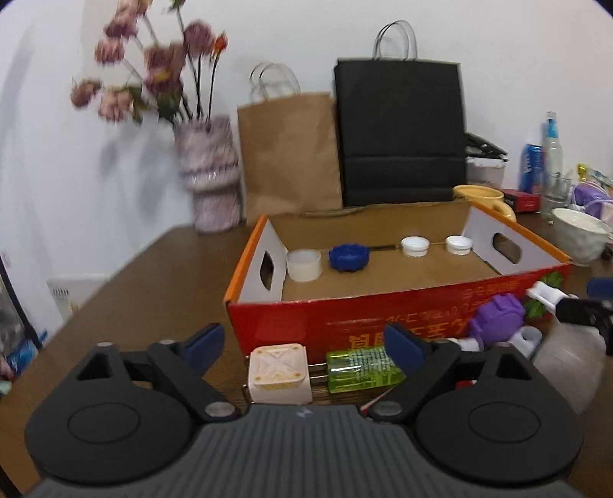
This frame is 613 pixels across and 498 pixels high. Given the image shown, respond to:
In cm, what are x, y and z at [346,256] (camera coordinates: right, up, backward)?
(5.3, 0.0, -37.1)

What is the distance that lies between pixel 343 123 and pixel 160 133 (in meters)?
0.457

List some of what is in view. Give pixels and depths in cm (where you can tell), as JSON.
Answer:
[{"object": "green clear tube", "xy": [362, 369]}, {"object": "red cardboard box", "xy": [290, 325], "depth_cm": 20.7}, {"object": "cream cube", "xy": [277, 369], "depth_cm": 18.9}]

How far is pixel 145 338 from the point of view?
0.277 meters

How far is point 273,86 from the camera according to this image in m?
0.554

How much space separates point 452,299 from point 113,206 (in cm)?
85.9

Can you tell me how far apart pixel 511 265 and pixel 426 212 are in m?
0.164

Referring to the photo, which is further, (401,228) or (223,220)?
(223,220)

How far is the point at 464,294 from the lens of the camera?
197 mm

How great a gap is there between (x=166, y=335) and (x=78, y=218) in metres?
0.763

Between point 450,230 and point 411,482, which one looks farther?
point 450,230

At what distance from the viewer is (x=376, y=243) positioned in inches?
17.19

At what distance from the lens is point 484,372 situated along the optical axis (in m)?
0.070

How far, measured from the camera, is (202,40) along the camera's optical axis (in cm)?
35.9

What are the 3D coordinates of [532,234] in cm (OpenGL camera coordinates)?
(26.7, 2.5, -25.8)

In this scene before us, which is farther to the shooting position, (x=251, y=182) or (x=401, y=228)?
(x=251, y=182)

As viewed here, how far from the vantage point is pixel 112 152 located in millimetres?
629

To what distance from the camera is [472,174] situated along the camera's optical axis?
51.0cm
